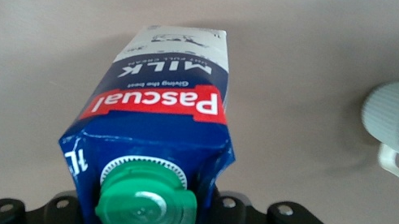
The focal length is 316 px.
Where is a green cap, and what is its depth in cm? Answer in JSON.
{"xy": [145, 204], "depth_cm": 10.6}
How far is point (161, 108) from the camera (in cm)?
12.4
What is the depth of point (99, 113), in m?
0.122
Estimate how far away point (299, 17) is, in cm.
36.5
